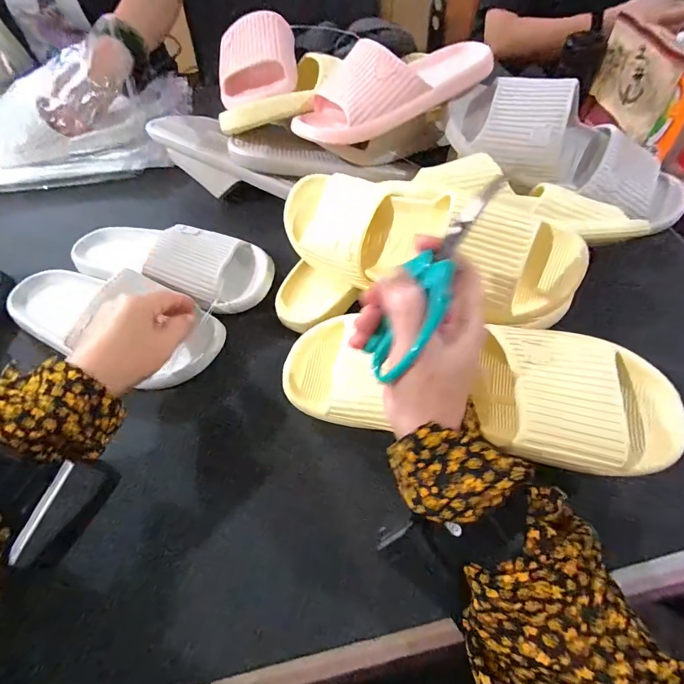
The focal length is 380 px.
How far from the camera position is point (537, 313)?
0.332 metres

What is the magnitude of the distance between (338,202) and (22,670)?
1.483ft

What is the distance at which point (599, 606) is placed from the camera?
22.8 cm

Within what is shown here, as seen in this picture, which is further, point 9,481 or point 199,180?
point 199,180

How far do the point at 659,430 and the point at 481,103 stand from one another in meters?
0.431

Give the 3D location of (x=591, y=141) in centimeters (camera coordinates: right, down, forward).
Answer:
(32.0, -25.6, 48.7)

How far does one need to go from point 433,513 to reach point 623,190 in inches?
18.57

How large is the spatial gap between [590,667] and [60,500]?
33.9 cm

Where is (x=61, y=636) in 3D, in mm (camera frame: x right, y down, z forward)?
(-202, 212, 274)

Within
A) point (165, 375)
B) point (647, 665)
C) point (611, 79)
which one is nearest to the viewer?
point (647, 665)

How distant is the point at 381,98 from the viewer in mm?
424

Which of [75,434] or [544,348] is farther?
[544,348]

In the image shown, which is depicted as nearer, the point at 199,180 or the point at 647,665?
the point at 647,665

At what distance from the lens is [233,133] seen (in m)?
0.493

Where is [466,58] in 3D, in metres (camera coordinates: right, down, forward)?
(0.154, -0.353, 0.473)

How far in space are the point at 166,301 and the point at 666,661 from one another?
421 mm

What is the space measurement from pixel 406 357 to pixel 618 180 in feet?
1.443

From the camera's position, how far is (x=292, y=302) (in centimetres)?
42.4

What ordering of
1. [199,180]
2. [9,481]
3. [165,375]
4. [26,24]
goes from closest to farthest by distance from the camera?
[9,481], [165,375], [199,180], [26,24]

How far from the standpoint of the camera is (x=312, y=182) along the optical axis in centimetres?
41.6

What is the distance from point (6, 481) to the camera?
24.4cm

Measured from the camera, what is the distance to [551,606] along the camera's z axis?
224 mm

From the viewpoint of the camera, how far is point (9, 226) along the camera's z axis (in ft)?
1.905
